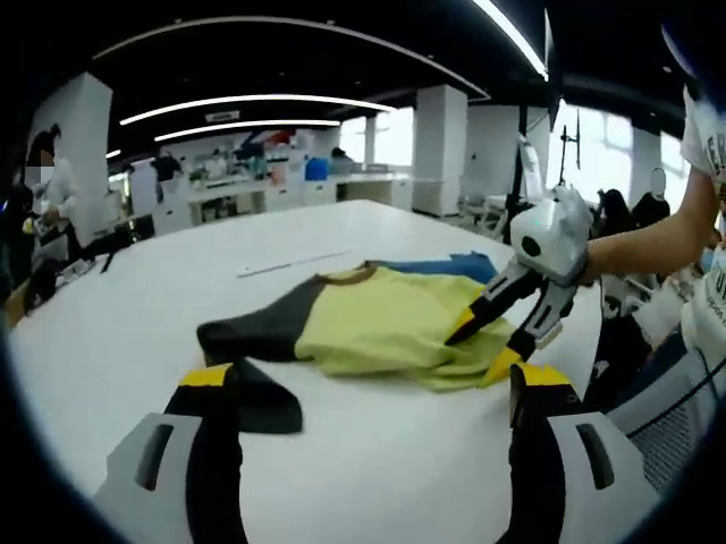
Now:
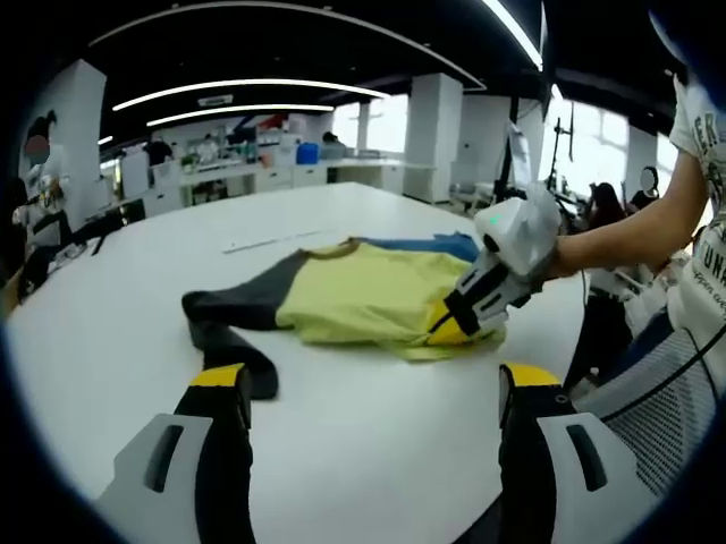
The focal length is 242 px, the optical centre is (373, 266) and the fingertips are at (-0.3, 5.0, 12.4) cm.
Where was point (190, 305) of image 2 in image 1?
[205, 337]
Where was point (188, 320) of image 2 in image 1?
[204, 351]
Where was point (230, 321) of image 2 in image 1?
[248, 353]
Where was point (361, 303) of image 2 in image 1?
[382, 331]
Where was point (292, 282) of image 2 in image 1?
[310, 311]
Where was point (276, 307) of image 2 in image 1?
[295, 338]
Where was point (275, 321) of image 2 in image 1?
[294, 353]
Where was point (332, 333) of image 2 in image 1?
[355, 364]
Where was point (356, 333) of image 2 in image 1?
[379, 363]
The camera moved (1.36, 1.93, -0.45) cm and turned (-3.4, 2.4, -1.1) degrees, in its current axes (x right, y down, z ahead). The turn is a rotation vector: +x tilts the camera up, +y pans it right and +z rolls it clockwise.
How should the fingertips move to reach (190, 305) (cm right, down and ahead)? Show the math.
Same point in image 1: (205, 337)
Lens distortion: too large to triangulate
Depth by eye: about 22.9 cm
Right of the camera: about -22.4 cm
Down from the camera: about 4.8 cm
Offset = (right, down, depth) - fingertips = (-22.4, 4.8, 22.9) - (-0.3, 5.0, 12.4) = (-22.1, -0.2, 10.5) cm
Is that point where the fingertips would close? no
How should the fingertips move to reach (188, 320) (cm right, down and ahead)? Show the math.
Same point in image 1: (204, 351)
Lens distortion: too large to triangulate
Depth by eye: about 21.6 cm
Right of the camera: about -21.6 cm
Down from the camera: about 6.3 cm
Offset = (right, down, depth) - fingertips = (-21.6, 6.3, 21.6) - (-0.3, 5.0, 12.4) = (-21.3, 1.3, 9.2) cm
Is that point where the fingertips would close? no
